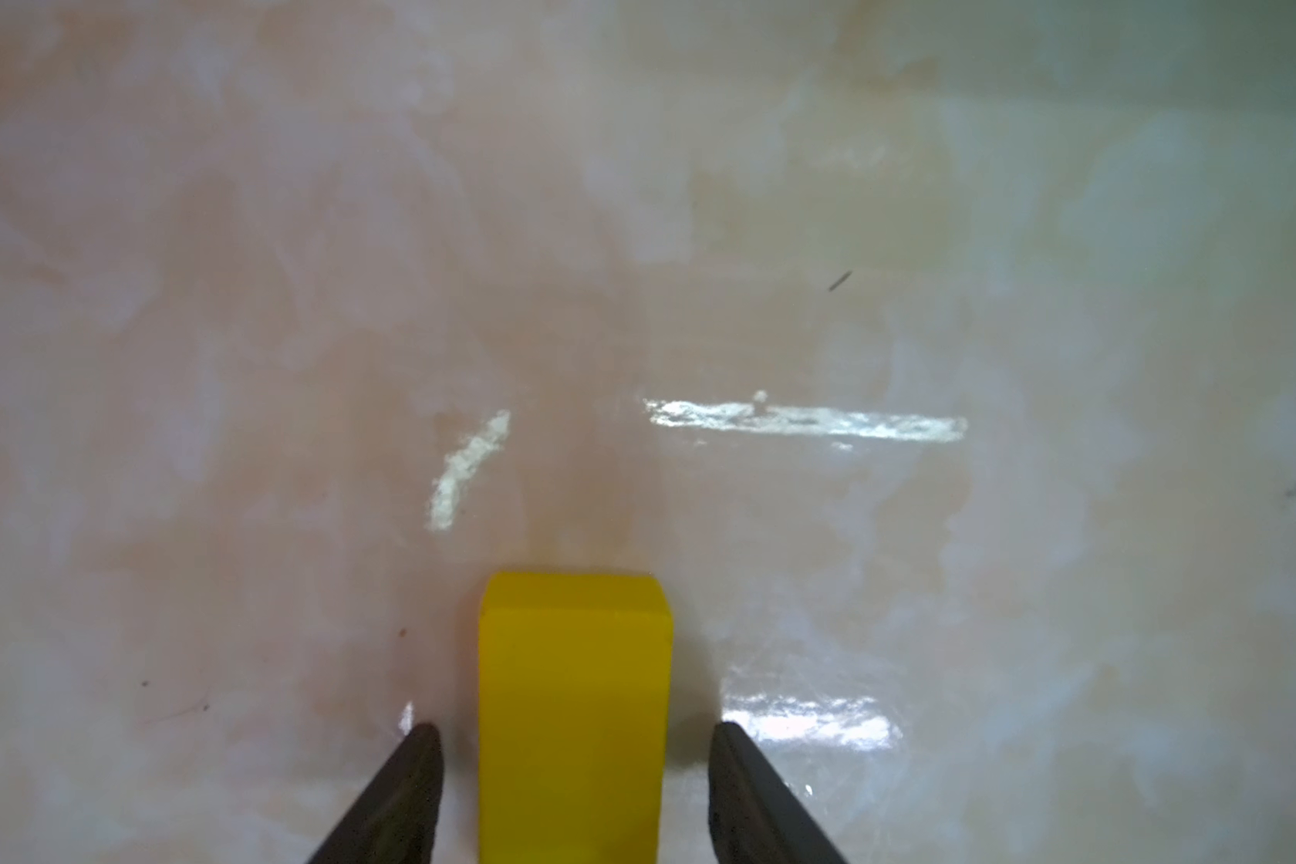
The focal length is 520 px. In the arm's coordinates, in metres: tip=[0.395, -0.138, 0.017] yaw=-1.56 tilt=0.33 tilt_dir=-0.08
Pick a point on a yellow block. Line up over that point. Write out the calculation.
Yellow block: at (576, 634)
Where the gripper would land: (581, 746)
Error right in the picture ≈ -0.001 m
Error up in the picture ≈ 0.027 m
Picture right, in the arm's axes = (cos(yaw), sin(yaw)) = (cos(-1.56), sin(-1.56)) = (0.011, -1.000)
Picture up, in the arm's axes = (-sin(yaw), cos(yaw)) = (1.000, 0.011)
Move = error right × picture right + error up × picture up = -0.001 × (0.011, -1.000) + 0.027 × (1.000, 0.011) = (0.027, 0.001) m
New position = tip + move = (0.395, -0.138) + (0.027, 0.001) = (0.422, -0.137) m
Distance to move = √(0.027² + 0.001²) = 0.027 m
Lined up to begin with (within 0.02 m)? 0.027 ≥ 0.02, so no
